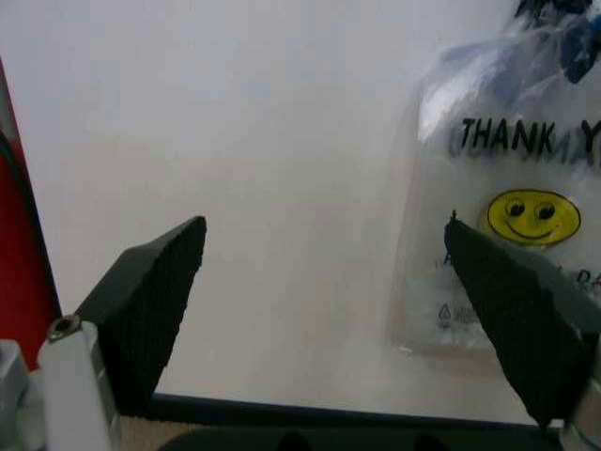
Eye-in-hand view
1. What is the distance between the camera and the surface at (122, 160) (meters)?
0.490
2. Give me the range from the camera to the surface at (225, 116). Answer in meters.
0.461
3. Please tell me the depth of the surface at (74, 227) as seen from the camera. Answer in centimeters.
52.9
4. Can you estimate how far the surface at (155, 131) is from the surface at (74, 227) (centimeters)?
21.2
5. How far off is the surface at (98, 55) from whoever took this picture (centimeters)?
44.8
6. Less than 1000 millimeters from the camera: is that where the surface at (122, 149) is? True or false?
True
